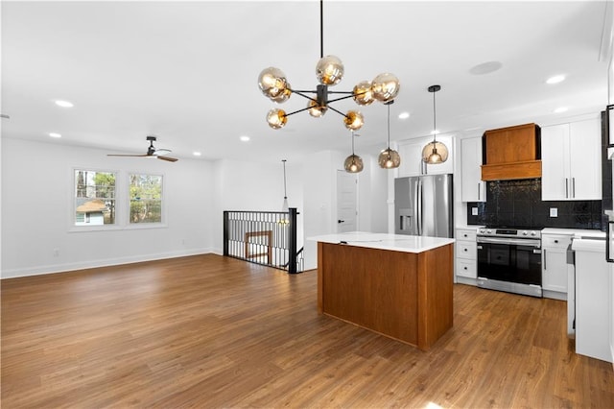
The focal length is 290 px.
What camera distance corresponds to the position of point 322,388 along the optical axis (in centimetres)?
211

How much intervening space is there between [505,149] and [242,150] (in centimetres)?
499

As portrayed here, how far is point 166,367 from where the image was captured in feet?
7.88

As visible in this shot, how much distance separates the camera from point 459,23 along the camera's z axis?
207cm

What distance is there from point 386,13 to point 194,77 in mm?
1895

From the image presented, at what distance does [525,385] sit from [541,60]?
2.67 metres

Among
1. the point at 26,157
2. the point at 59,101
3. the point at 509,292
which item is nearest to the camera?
the point at 59,101

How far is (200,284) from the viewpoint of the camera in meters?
4.93

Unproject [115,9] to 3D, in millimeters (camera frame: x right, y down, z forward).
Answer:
(-1236, -1261, 1895)

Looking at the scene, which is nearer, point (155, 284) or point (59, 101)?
point (59, 101)

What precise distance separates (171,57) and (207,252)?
637 cm

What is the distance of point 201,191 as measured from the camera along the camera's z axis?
801 centimetres

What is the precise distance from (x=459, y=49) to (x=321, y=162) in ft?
14.7

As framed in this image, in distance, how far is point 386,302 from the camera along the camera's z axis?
2961 millimetres

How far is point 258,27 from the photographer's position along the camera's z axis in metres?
2.11

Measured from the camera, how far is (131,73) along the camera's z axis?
2797mm

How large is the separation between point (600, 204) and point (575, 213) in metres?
0.30

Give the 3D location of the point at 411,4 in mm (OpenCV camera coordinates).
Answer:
(665, -1278, 1873)

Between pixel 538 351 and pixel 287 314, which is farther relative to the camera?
pixel 287 314

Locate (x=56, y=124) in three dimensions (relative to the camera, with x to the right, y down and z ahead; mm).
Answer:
(-3836, -1225, 4484)

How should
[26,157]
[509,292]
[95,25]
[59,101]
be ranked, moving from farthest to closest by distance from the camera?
[26,157] → [509,292] → [59,101] → [95,25]

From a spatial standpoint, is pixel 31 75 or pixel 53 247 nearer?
pixel 31 75

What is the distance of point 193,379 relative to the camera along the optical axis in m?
2.23
